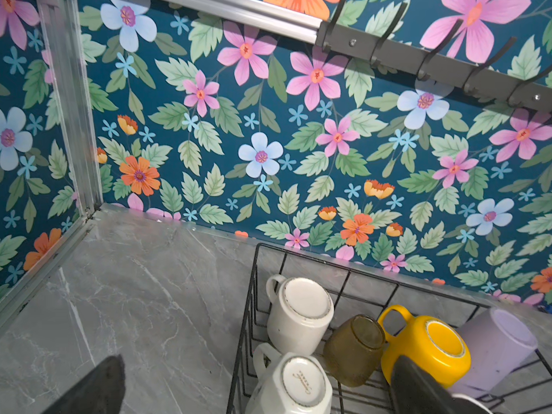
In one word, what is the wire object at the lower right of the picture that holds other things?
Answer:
Rack
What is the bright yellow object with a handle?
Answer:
A yellow mug
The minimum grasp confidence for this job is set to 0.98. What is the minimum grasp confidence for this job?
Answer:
The minimum grasp confidence is 0.98.
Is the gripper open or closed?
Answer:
The gripper is open.
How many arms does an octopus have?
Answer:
An octopus has eight arms.
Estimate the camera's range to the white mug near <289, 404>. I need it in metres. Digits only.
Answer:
0.249
